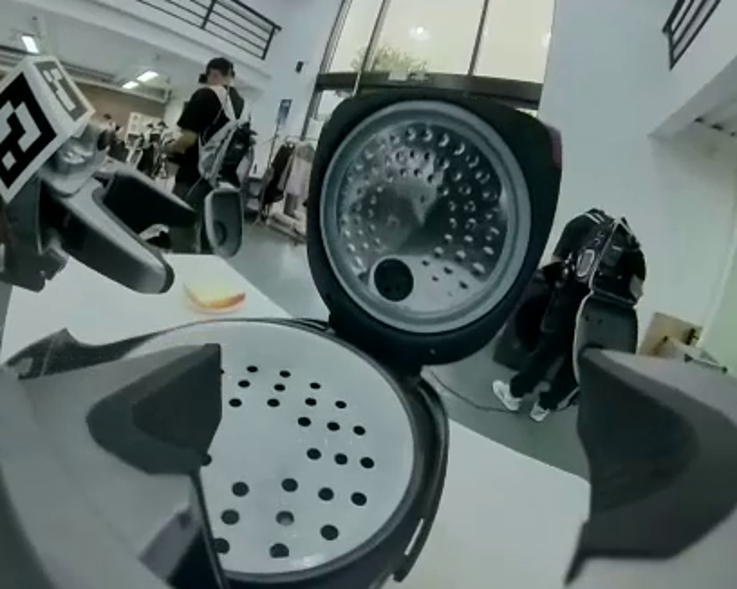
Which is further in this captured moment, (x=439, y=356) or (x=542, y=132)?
(x=439, y=356)

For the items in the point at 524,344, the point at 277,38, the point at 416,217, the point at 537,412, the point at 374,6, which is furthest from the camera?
the point at 277,38

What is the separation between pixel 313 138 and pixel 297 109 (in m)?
0.600

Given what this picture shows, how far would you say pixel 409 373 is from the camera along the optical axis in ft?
0.970

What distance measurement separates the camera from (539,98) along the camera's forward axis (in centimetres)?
213.2

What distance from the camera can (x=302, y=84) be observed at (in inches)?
141.21

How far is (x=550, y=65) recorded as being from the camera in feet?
6.044

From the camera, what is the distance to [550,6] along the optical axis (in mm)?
1655

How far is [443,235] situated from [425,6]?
464.1 centimetres

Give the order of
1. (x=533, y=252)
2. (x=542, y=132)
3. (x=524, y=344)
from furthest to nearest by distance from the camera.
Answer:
(x=524, y=344)
(x=533, y=252)
(x=542, y=132)

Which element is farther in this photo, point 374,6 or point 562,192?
point 374,6

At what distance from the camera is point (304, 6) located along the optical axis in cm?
316.4

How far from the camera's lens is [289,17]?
11.050 feet

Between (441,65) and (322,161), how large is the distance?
12.290 feet

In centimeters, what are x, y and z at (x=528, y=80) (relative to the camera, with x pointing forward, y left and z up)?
(215.0, -184.7, 235.9)

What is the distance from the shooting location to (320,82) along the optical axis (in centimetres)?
361.1

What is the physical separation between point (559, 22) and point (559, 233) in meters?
2.455

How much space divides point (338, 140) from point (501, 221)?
0.199m

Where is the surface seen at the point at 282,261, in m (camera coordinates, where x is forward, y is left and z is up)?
(3.325, 1.068, 0.387)

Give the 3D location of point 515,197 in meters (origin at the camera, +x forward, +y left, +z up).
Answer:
(0.196, -0.123, 0.076)

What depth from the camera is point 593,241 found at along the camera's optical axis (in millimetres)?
1080

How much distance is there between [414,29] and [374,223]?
14.337 feet
